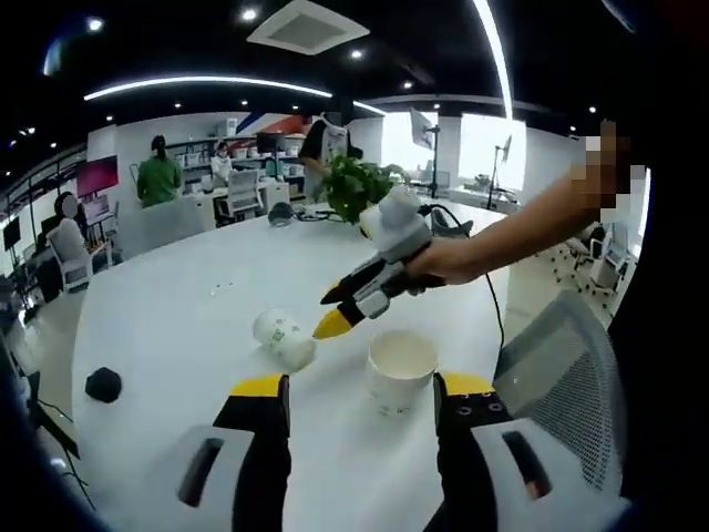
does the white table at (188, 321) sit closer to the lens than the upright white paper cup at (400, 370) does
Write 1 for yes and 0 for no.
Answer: 0
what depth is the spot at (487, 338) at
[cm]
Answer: approx. 39.0cm
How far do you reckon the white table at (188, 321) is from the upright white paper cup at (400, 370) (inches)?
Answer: approx. 17.3in
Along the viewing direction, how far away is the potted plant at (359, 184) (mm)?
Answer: approx. 792mm
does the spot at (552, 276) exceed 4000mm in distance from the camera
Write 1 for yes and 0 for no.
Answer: 0
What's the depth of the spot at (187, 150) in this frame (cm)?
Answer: approx. 353.0cm
